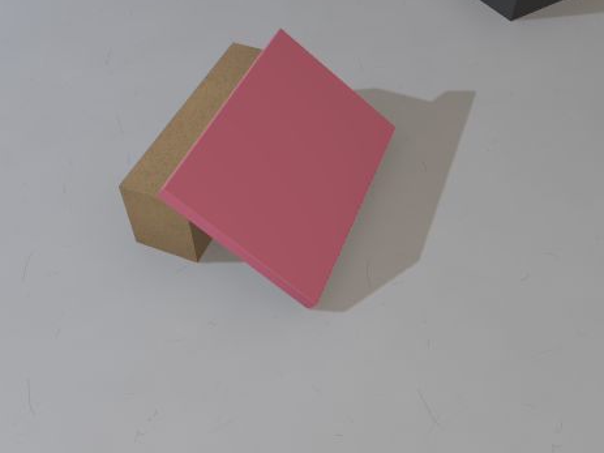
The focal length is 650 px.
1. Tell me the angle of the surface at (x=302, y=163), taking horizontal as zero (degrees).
roughly 35°
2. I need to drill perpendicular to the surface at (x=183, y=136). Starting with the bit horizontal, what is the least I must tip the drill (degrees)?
roughly 90°
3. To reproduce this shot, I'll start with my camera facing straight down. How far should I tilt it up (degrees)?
roughly 38°
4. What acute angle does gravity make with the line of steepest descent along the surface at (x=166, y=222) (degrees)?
roughly 0°
